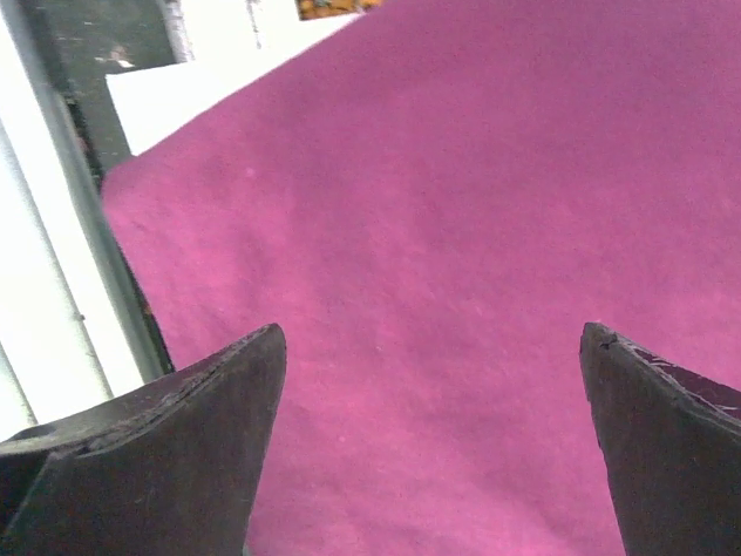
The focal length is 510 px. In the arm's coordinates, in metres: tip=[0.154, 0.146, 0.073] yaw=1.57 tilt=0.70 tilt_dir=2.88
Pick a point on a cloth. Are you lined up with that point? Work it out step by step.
Cloth: at (527, 165)
Spot straight below the gripper: (401, 287)
Offset right in the image ≈ 0.053 m
Offset up in the image ≈ 0.049 m
Image right, in the arm's axes = (cos(yaw), sin(yaw)) = (cos(1.57), sin(1.57)) = (0.001, 1.000)
Image up, in the arm's axes = (-sin(yaw), cos(yaw)) = (-1.000, 0.001)
Move = offset right × image right + offset up × image up = 0.053 × (0.001, 1.000) + 0.049 × (-1.000, 0.001) = (-0.049, 0.053) m
New position = tip + move = (0.154, 0.146) + (-0.049, 0.053) = (0.105, 0.199) m
Distance to move = √((-0.049)² + 0.053²) = 0.072 m
Lined up (within 0.02 m)? 0.072 ≥ 0.02, so no
